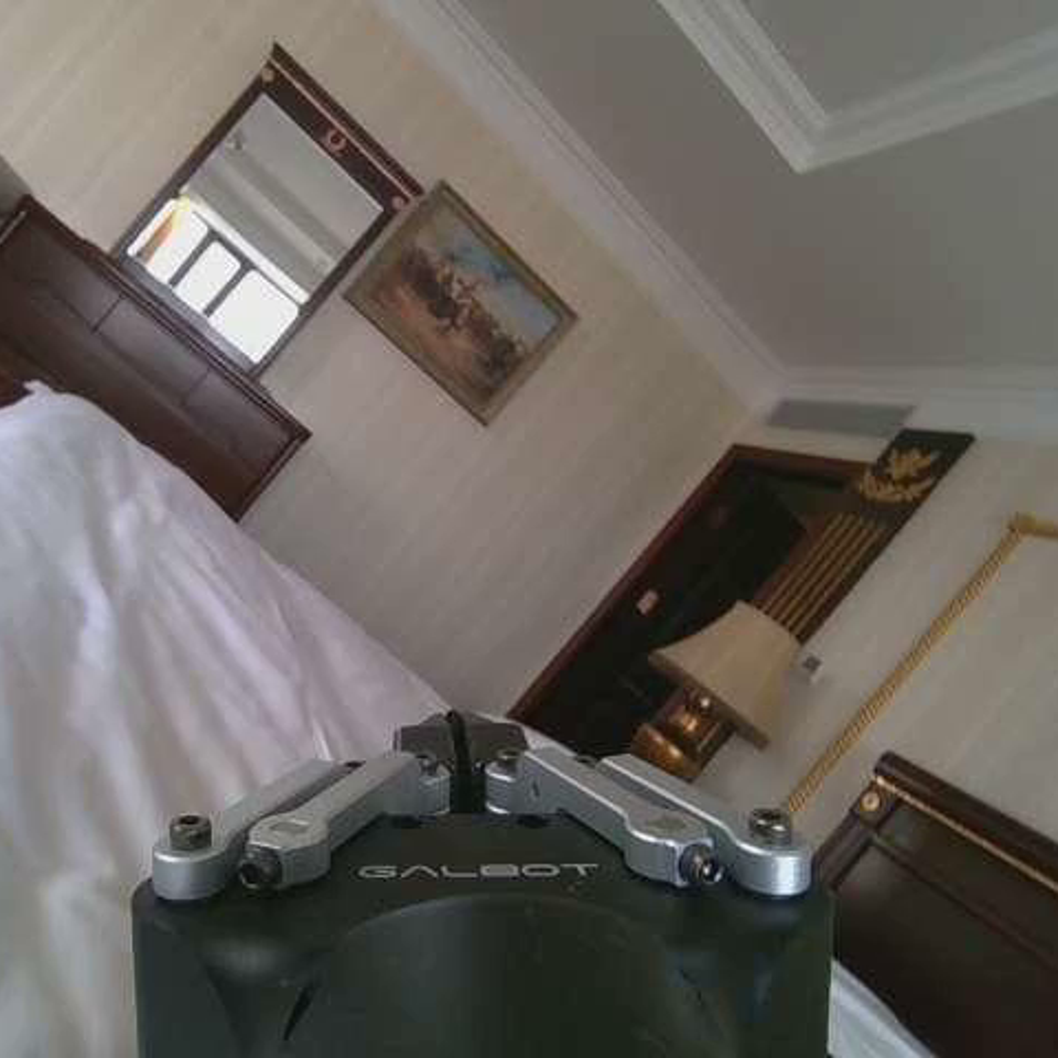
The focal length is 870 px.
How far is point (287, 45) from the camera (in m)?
3.232
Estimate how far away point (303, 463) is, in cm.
354.5
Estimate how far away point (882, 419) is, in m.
3.280
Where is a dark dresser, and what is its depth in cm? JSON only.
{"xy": [45, 303], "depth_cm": 277.0}
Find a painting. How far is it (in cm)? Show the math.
Position in the image: (448, 292)
Endpoints: (393, 239), (533, 369)
Span in pixels = sqrt((533 - 393)^2 + (369 - 239)^2) = 191 px
Real span: about 79.3 cm
Distance from the camera = focal length * real span / span in pixels = 870 * 79.3 / 191 = 361.2 cm
